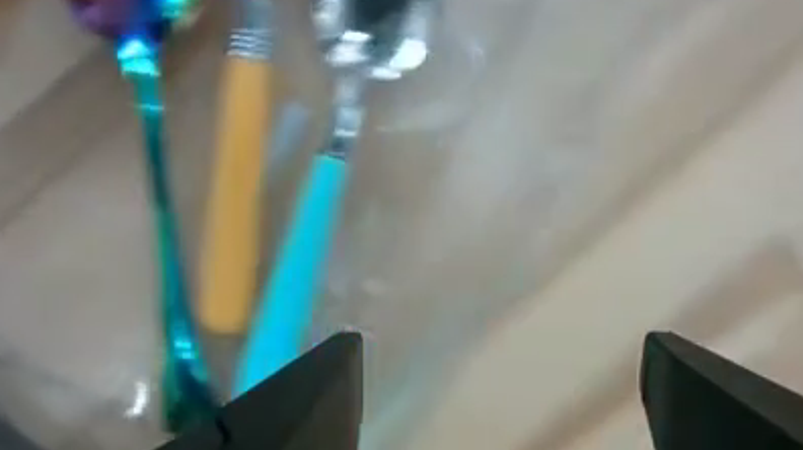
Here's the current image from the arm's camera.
Toward the blue handle at pixel (282, 321), does the tan utensil handle at pixel (232, 219) need to move up or down in the image?
A. down
B. up
A
Should the gripper translate right or left in the image frame to increase separation from the blue handle at pixel (282, 321)?
A. right
B. left
A
Which side of the tan utensil handle at pixel (232, 219) are the jaws on in the picture, left or right?
A. right
B. left
A
